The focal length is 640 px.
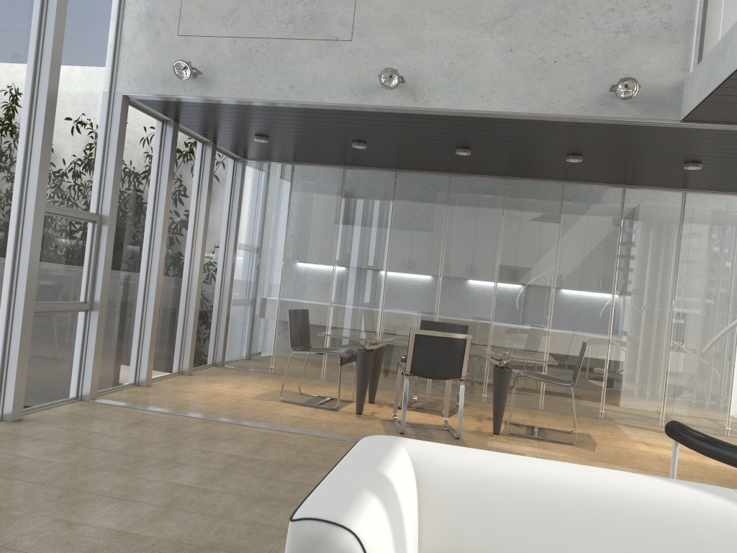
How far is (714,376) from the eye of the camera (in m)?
7.11

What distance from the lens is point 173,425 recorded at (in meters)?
5.01

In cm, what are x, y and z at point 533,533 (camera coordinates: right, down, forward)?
(54, 84, 210)

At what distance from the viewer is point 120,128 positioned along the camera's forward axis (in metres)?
5.58

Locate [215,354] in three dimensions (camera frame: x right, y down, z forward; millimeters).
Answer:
(-1972, 1007, 8230)

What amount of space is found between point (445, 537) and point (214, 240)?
631 centimetres

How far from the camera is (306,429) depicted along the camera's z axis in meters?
5.35

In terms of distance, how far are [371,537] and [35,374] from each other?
432cm

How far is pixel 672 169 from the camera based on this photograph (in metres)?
6.27

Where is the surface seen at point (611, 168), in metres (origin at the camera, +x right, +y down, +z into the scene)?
(2.49, -1.10, 6.53)

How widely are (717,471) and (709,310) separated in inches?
92.6

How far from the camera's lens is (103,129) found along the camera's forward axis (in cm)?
553

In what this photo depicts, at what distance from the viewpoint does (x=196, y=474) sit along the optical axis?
3.90 metres

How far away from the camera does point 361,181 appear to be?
797cm

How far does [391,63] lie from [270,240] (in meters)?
3.58

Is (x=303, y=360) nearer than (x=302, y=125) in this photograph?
No

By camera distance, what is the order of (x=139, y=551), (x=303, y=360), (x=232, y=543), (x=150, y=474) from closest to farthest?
1. (x=139, y=551)
2. (x=232, y=543)
3. (x=150, y=474)
4. (x=303, y=360)

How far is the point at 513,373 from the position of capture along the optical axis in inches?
297

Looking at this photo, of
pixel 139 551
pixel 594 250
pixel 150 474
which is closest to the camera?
pixel 139 551

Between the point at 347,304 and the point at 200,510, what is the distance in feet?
15.5

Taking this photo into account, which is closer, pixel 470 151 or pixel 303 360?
pixel 470 151

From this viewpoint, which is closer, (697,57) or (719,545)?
(719,545)

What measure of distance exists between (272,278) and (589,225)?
12.8 ft
